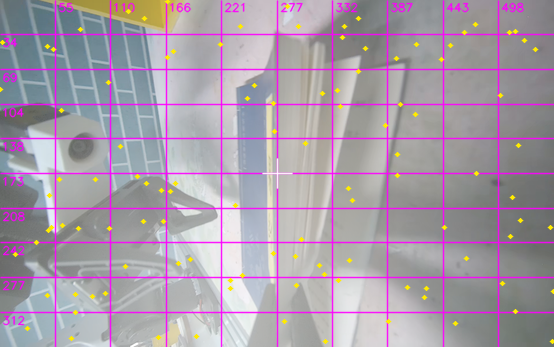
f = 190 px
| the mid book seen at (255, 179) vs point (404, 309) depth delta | 0.062 m. |
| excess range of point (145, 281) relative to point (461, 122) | 0.081 m. |
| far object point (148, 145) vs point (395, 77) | Point (148, 145). |
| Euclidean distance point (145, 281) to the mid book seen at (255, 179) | 0.108 m. |
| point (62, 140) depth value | 0.122 m. |
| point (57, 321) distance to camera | 0.511 m. |
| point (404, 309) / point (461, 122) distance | 0.078 m. |
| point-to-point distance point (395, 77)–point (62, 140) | 0.189 m. |
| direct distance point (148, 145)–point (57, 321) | 0.485 m. |
